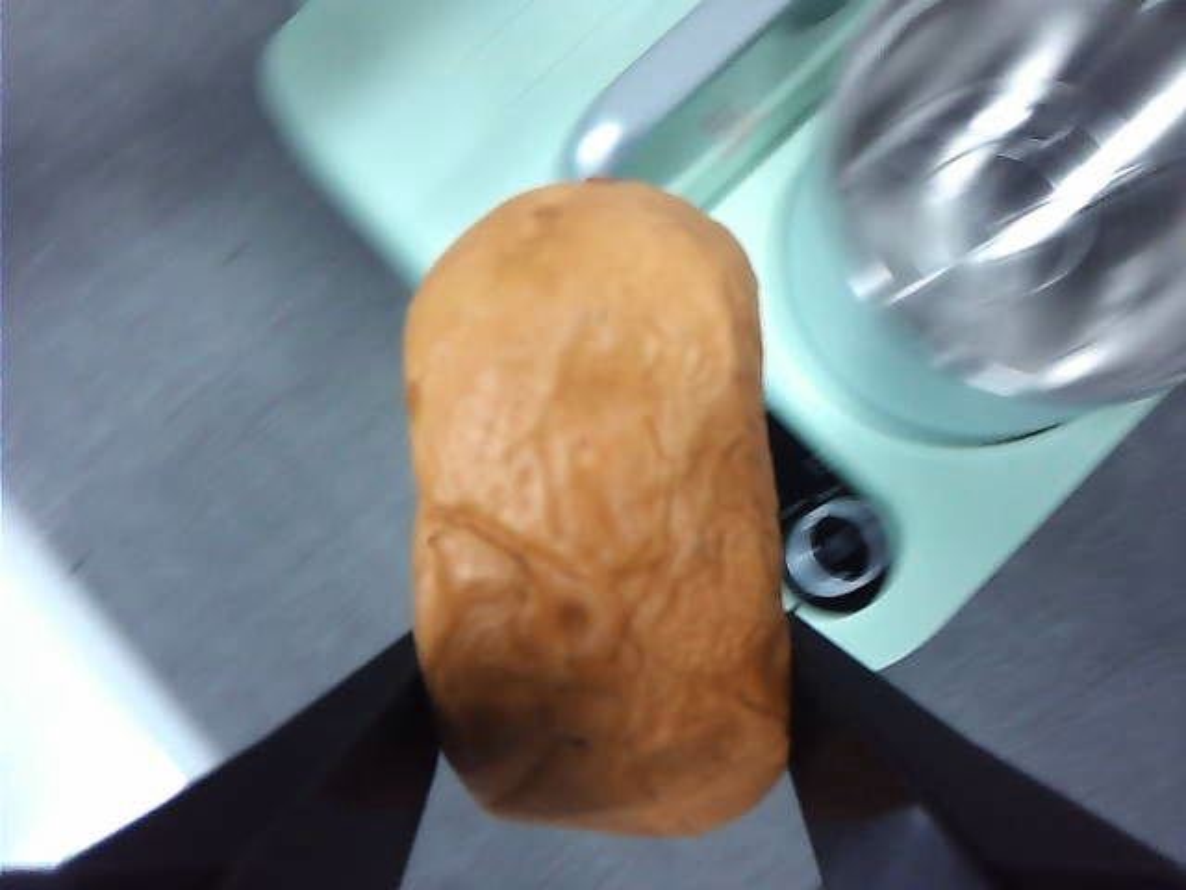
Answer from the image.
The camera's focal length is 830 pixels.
### I'm about to grab the orange-brown potato at pixel (593, 501). How wide is it, in centimeters? A rough figure will do. Digits only.
4

### how long is the orange-brown potato at pixel (593, 501) actually, not in the image
[centimeters] A rough figure will do. Digits only.
8

### How far away does the orange-brown potato at pixel (593, 501) sit from the point where this was shot, in centimeters? A rough figure will do. Digits only.
9

